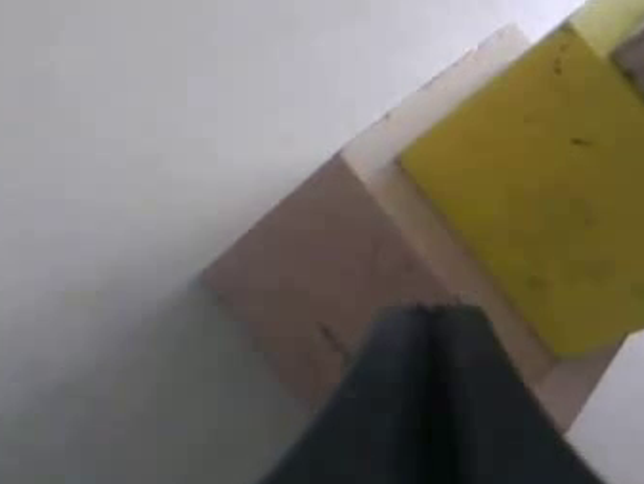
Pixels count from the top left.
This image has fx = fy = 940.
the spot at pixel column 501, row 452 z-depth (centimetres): 8
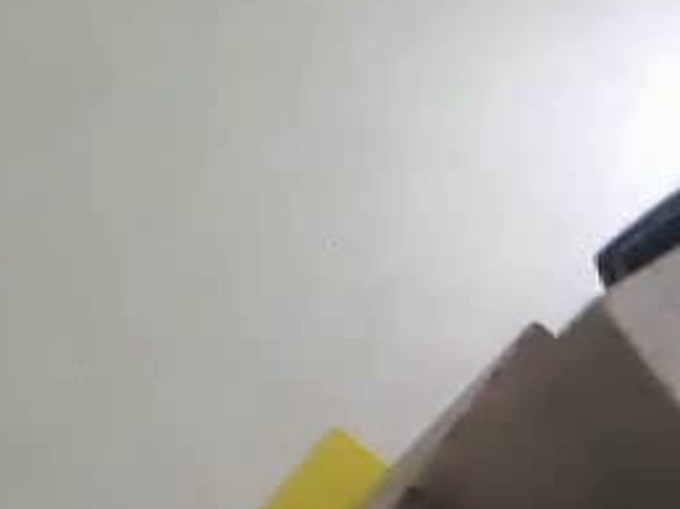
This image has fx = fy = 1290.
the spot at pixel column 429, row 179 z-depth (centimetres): 45
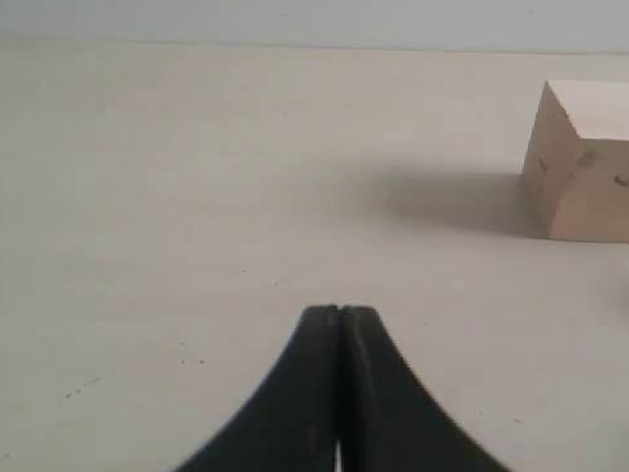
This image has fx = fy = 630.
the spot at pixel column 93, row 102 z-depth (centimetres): 55
